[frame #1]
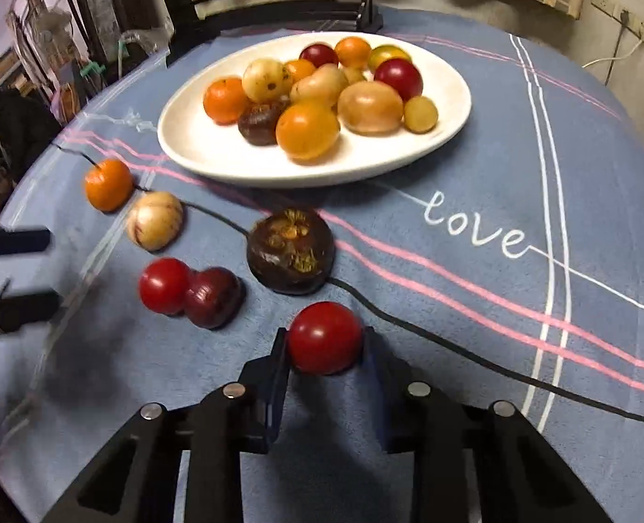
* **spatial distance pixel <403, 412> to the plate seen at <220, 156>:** 20 centimetres
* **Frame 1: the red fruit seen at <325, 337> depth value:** 10 centimetres
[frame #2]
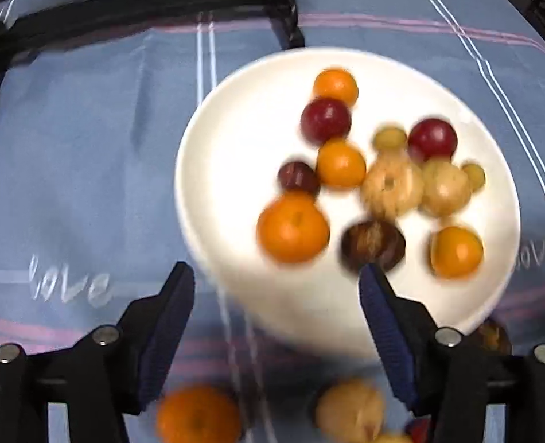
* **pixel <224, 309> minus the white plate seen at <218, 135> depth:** -4 centimetres
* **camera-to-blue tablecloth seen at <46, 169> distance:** 24 centimetres
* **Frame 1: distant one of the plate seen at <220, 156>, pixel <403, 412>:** the plate seen at <220, 156>
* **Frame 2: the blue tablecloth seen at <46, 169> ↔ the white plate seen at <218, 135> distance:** 15 centimetres
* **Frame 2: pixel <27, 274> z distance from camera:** 21 centimetres
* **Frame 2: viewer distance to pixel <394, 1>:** 36 centimetres
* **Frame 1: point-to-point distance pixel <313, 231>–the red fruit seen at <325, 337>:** 5 centimetres
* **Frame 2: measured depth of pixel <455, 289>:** 22 centimetres
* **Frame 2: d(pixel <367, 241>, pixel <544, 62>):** 42 centimetres
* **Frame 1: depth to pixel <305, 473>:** 10 centimetres
